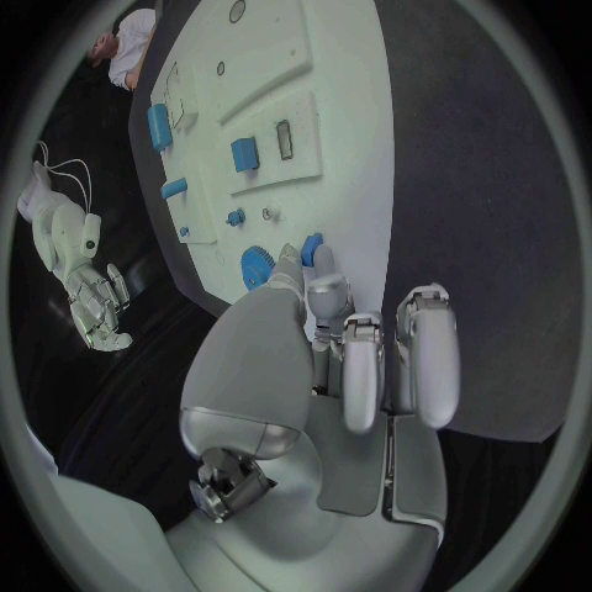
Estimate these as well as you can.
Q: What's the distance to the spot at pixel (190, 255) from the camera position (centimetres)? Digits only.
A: 34
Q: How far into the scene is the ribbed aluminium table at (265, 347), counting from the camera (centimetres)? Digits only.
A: not in this picture
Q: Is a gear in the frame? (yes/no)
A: yes
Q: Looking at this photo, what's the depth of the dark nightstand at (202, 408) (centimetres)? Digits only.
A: dark nightstand not visible
